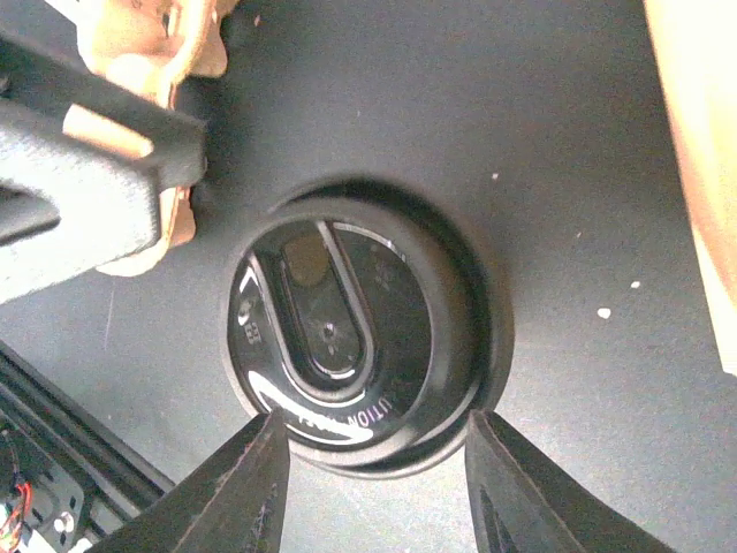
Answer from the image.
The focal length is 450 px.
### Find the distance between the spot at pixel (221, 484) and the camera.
6 centimetres

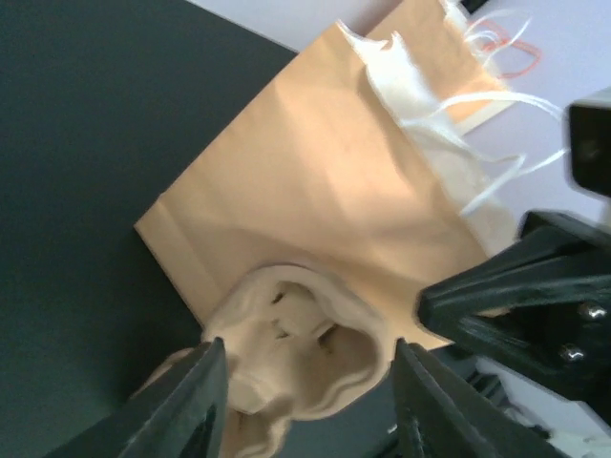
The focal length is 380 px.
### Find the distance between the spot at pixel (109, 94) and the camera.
41 centimetres

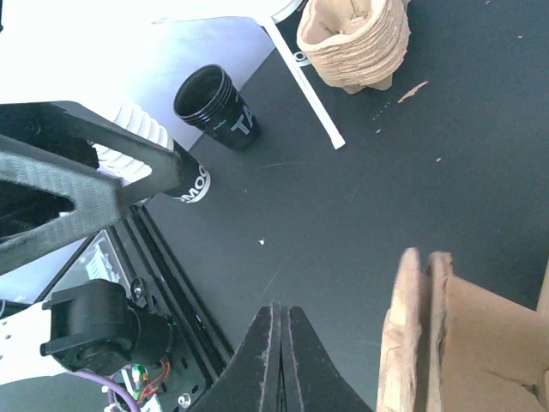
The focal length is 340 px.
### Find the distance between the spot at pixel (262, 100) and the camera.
55 centimetres

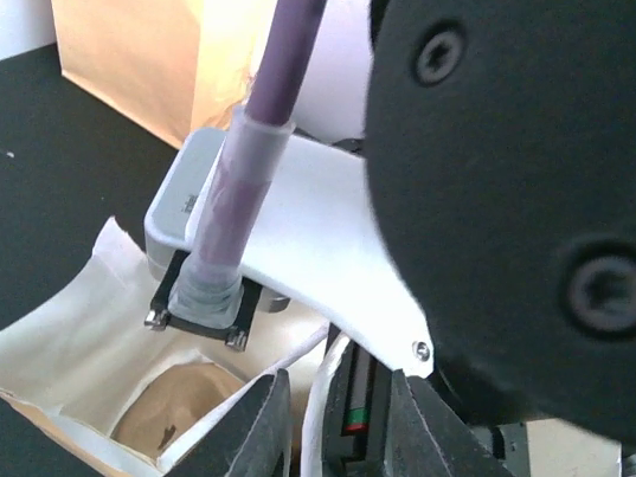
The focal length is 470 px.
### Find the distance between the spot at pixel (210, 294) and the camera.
11 centimetres

